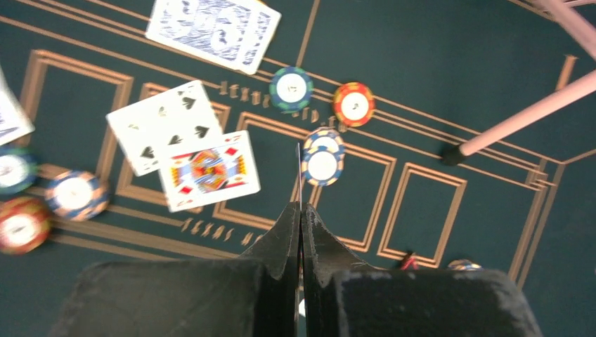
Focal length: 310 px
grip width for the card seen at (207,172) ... 5.7 cm
